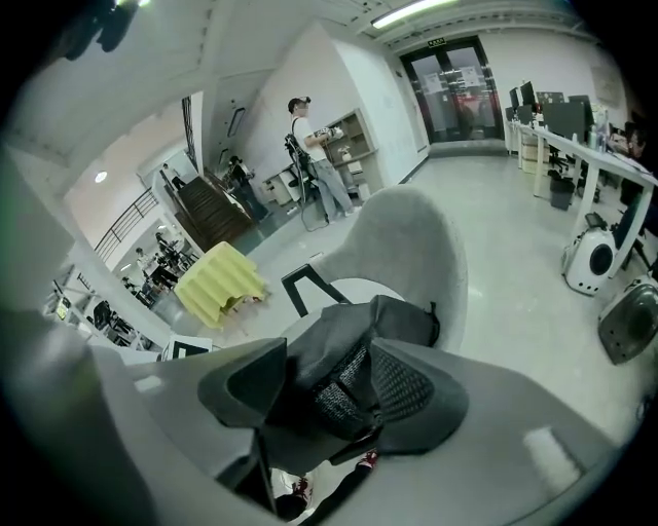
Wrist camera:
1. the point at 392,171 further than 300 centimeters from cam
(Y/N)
N
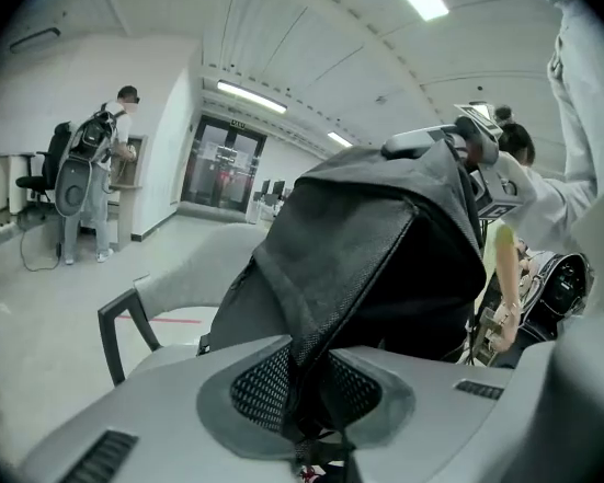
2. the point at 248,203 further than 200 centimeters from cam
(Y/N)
Y
